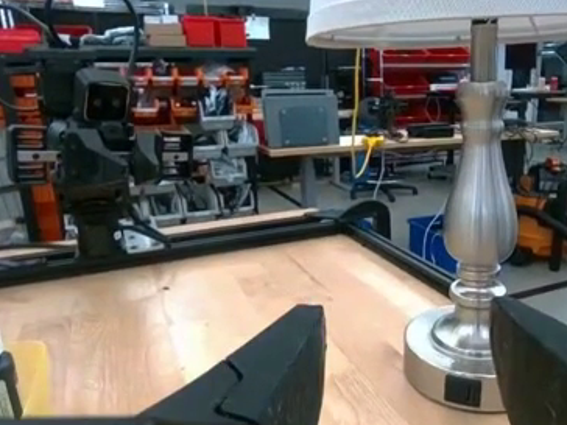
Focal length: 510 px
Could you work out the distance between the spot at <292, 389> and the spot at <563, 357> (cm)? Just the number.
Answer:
4.1
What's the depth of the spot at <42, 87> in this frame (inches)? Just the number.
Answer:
23.5
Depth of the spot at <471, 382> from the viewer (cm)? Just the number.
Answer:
36.2
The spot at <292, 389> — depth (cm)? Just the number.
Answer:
7.2
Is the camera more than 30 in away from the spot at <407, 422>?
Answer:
no
